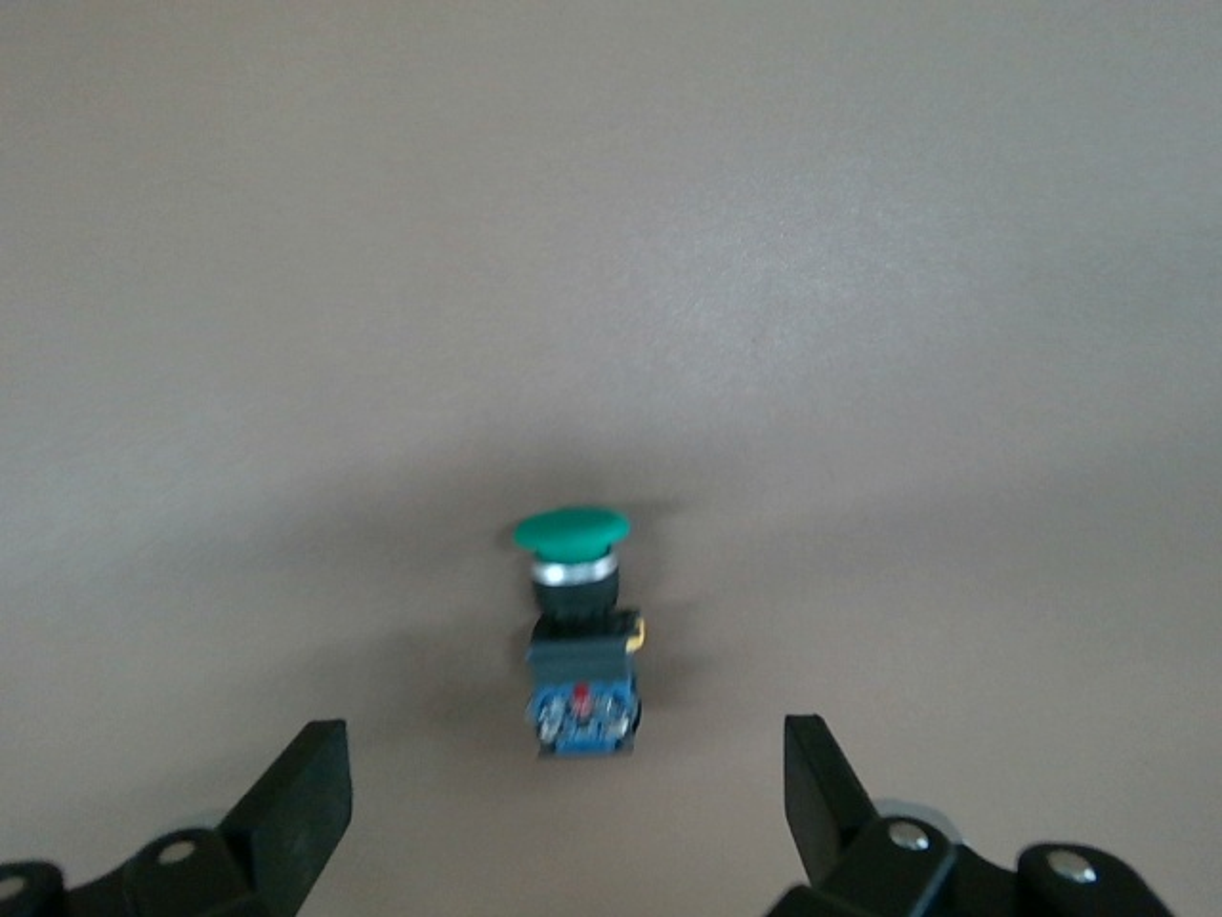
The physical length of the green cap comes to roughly 3.7 cm.
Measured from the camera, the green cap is 24.3 cm away.
